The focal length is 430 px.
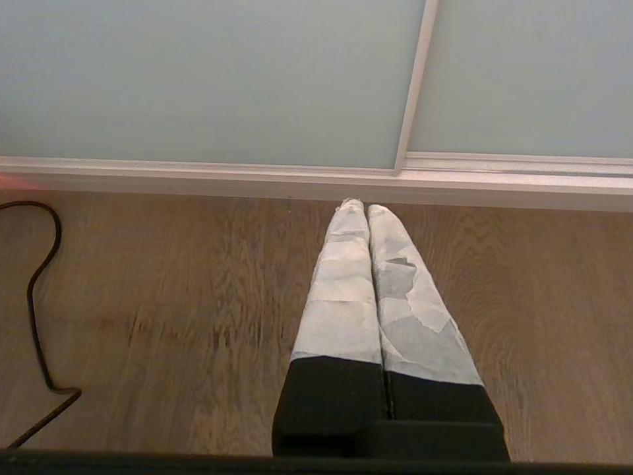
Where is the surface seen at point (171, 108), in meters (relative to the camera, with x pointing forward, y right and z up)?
(0.644, -0.219, 0.194)

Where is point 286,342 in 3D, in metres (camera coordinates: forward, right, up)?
(0.696, -0.049, -0.171)

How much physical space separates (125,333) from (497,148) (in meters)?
0.673

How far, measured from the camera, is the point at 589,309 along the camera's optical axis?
709 millimetres

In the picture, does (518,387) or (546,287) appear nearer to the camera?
(518,387)

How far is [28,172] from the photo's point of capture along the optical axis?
803 millimetres

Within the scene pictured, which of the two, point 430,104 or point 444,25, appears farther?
point 430,104

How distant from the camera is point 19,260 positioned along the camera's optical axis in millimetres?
775

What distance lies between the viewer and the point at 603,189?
718 mm

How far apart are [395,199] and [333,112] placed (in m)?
0.234

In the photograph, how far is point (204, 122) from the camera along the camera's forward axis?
0.665 meters

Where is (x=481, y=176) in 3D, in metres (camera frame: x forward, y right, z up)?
(0.721, 0.282, 0.104)

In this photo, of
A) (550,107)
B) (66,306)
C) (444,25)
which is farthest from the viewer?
(66,306)

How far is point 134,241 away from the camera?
0.787 meters

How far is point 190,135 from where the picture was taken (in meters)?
0.698

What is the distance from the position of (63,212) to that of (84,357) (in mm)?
290

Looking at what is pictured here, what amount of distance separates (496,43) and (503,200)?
0.344 m

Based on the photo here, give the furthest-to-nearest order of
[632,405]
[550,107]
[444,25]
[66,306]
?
1. [66,306]
2. [632,405]
3. [550,107]
4. [444,25]

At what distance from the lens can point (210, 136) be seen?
698mm

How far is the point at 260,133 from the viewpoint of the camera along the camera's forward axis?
2.236ft

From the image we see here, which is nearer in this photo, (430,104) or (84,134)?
(430,104)

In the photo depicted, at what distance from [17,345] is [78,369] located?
0.388 ft
